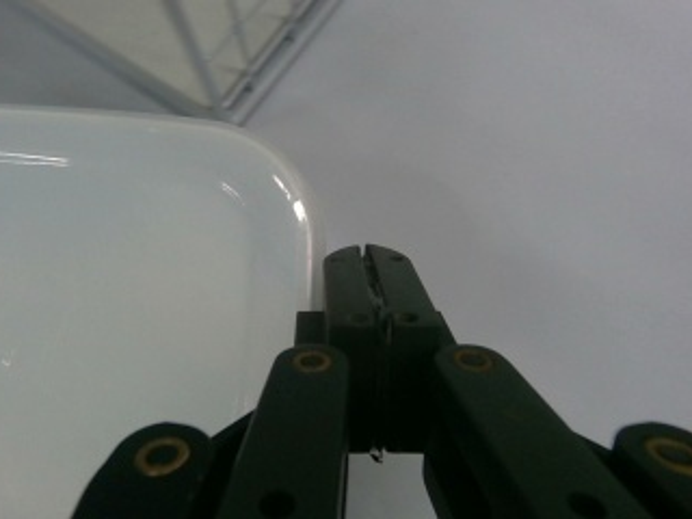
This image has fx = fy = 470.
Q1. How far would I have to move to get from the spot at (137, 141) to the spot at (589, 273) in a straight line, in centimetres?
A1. 16.6

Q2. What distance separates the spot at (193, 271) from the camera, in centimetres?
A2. 16.1

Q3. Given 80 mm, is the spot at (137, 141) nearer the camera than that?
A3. No.

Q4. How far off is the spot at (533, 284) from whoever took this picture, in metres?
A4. 0.162

